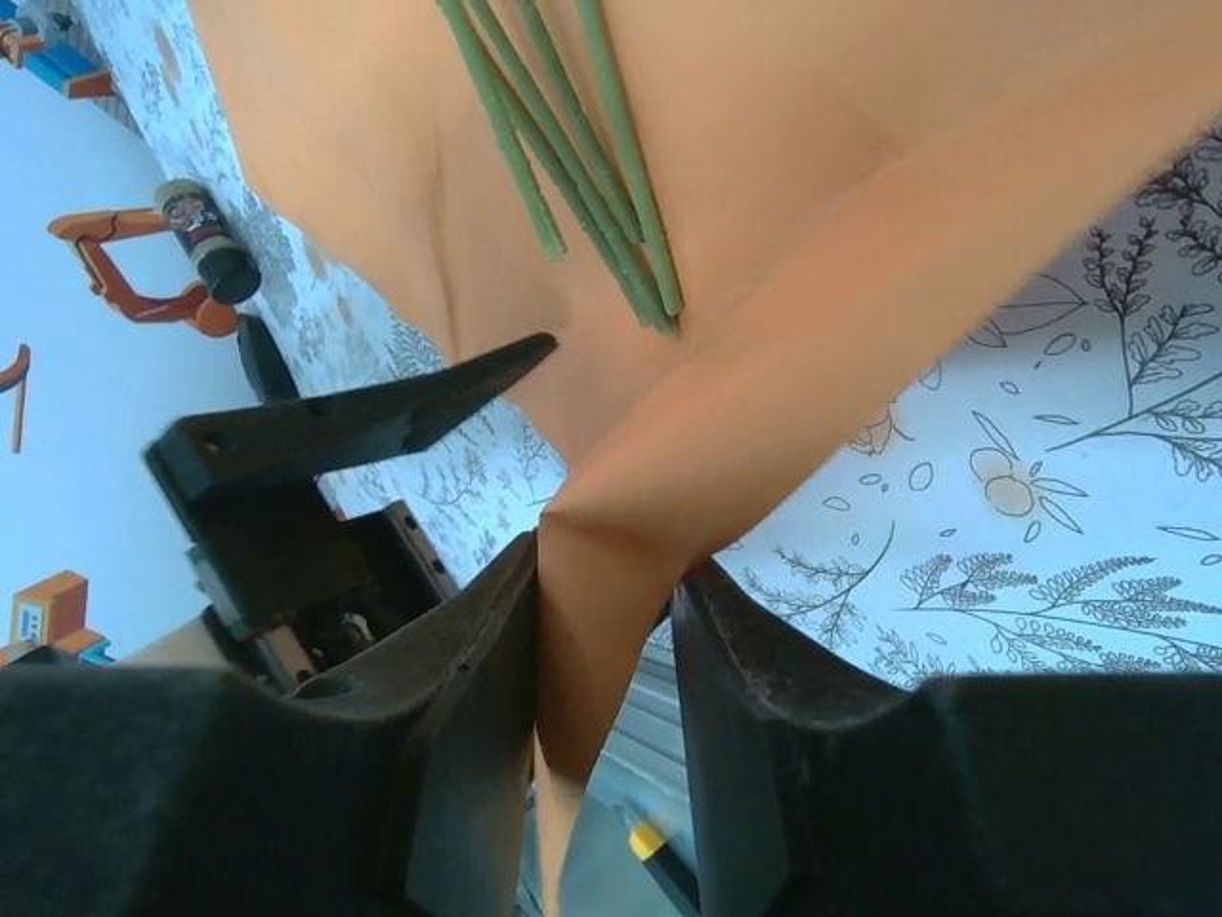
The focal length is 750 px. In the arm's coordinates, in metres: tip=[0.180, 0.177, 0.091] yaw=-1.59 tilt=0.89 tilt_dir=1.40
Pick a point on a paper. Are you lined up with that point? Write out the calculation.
Paper: at (871, 163)
Where the gripper would land if it went straight down: (853, 397)
Offset right in the picture: about -0.011 m (as if seen from straight overhead; perspective puts the point's pixel right of the landing spot)
Offset up in the picture: about 0.055 m
Picture right, in the arm's axes = (cos(yaw), sin(yaw)) = (cos(-1.59), sin(-1.59)) = (-0.019, -1.000)
Picture up, in the arm's axes = (-sin(yaw), cos(yaw)) = (1.000, -0.019)
Move = offset right * picture right + offset up * picture up = -0.011 * (-0.019, -1.000) + 0.055 * (1.000, -0.019) = (0.055, 0.010) m
Goal = tip + move = (0.180, 0.177) + (0.055, 0.010) = (0.235, 0.187) m
Distance to move = sqrt(0.055^2 + 0.010^2) = 0.056 m
Lined up (within 0.02 m)? 0.056 >= 0.02, so no
